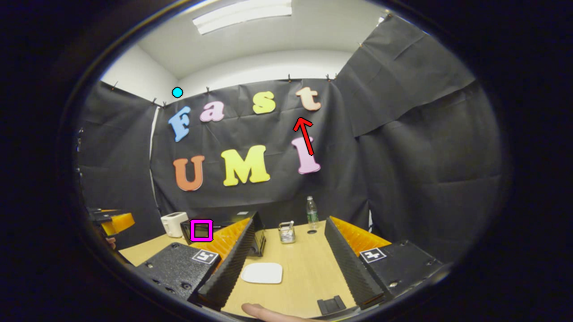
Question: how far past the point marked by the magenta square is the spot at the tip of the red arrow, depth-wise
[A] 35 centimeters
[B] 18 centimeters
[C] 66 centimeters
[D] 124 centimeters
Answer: [C]

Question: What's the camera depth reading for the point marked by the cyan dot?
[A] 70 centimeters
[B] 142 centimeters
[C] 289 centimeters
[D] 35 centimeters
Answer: [B]

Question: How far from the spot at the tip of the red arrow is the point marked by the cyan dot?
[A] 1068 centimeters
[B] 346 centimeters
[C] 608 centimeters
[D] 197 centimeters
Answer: [D]

